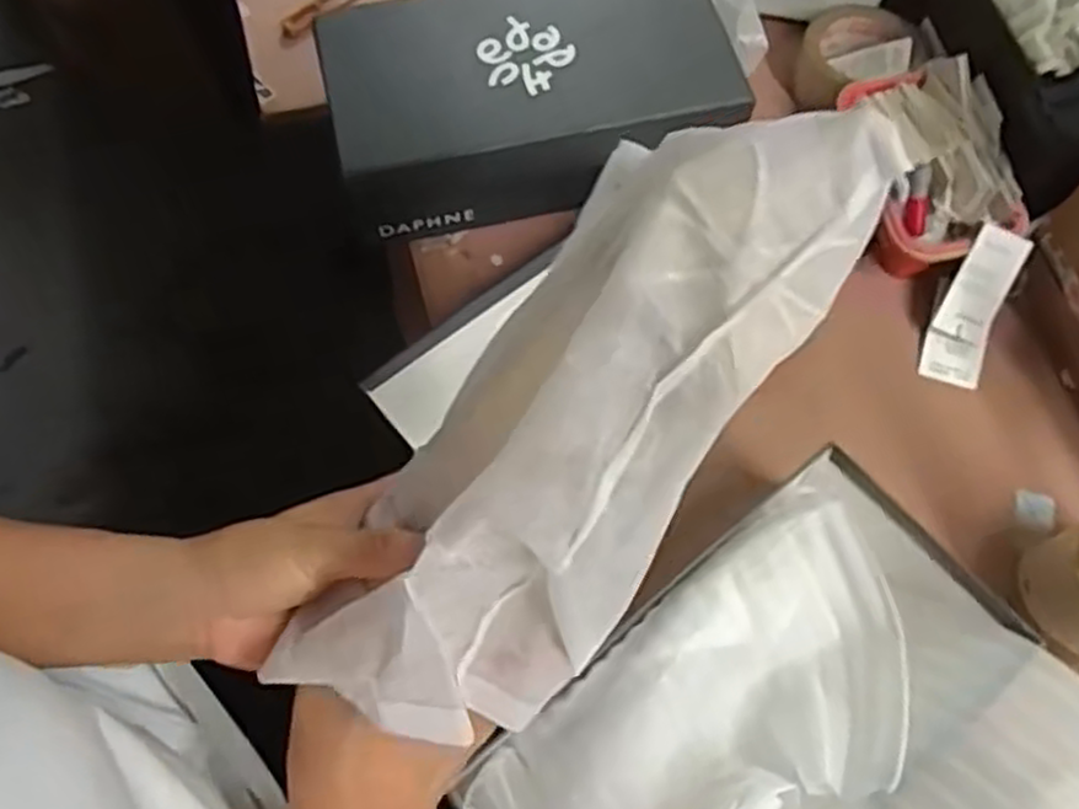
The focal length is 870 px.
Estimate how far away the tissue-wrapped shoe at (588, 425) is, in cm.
32.3
